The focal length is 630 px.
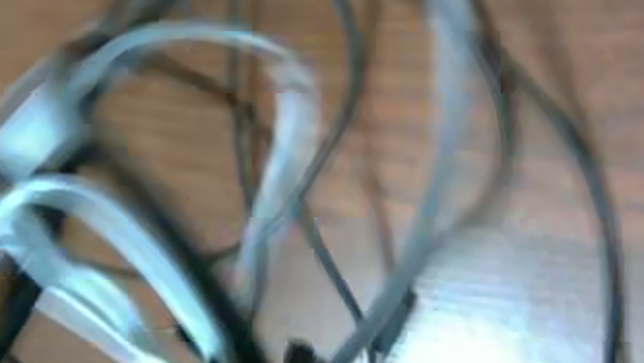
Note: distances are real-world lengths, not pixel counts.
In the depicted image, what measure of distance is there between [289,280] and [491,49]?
5.75 inches

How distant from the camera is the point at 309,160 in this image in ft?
1.02

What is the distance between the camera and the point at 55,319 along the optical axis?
407mm

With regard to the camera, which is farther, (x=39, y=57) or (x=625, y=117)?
(x=39, y=57)

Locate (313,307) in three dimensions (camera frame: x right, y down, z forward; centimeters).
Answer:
(-0.5, 6.4, 32.0)

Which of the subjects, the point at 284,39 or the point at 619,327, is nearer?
the point at 619,327

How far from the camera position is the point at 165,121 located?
34.6 cm

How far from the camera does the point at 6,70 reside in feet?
1.31

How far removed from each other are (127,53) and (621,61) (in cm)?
24.7

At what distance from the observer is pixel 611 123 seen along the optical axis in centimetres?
25.4

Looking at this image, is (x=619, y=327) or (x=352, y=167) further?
(x=352, y=167)

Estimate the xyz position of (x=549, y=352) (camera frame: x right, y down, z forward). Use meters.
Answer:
(0.094, 0.071, 0.274)

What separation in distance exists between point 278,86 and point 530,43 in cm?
11.6

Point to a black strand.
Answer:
(224,309)

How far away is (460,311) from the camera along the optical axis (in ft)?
0.94

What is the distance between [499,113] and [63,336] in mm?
312

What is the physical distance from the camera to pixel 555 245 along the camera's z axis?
26.8 centimetres

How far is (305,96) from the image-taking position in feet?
1.01
